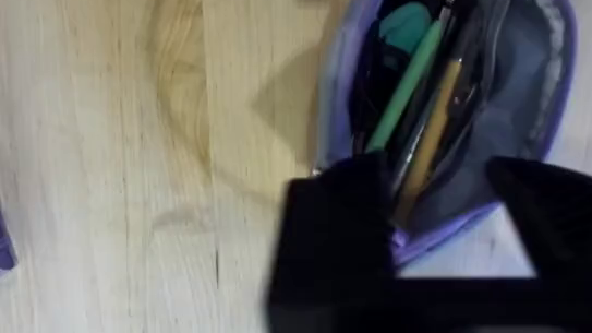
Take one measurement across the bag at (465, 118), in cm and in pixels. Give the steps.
Physical size ≈ 12.0 cm
Edge pixels: (323, 70), (548, 146)
Apparent size = √((548 − 323)² + (146 − 70)²) = 237 px
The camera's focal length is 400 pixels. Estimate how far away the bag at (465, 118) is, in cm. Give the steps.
Distance from the camera = focal length × physical size / apparent size = 400 × 12.0 / 237 = 20.3 cm
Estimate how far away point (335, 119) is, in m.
0.20
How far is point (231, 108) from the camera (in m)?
0.28
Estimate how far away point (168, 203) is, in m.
0.29
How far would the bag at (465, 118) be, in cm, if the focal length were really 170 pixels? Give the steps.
Distance from the camera = focal length × physical size / apparent size = 170 × 12.0 / 237 = 8.6 cm
